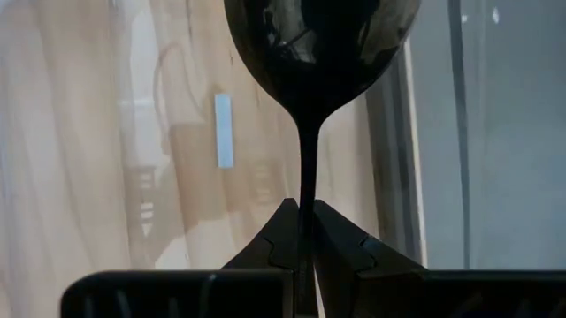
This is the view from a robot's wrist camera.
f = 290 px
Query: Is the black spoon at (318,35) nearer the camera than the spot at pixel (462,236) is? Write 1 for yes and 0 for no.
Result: 1
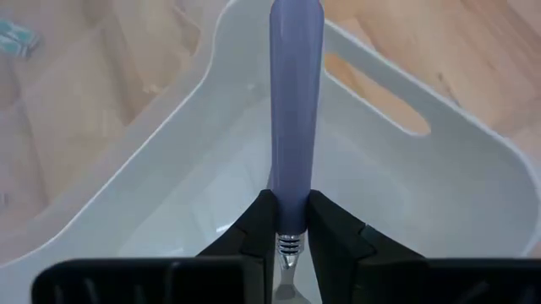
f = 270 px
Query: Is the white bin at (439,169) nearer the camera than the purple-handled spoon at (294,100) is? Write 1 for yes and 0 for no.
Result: 0
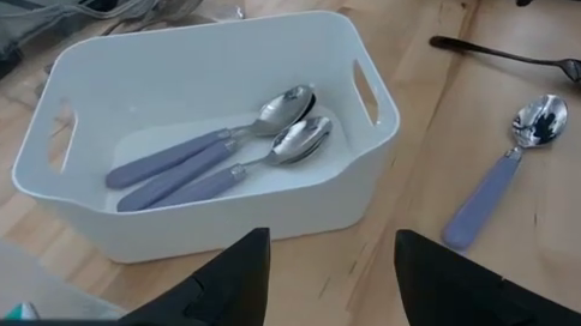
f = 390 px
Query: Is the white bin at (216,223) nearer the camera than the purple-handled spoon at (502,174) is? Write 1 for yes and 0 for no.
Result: 1
